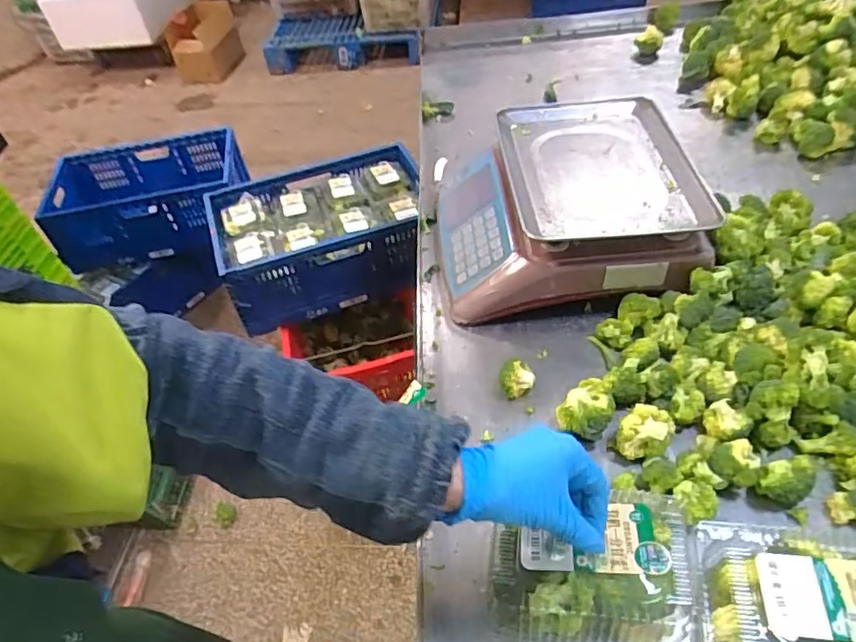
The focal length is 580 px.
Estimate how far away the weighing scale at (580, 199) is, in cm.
82.3
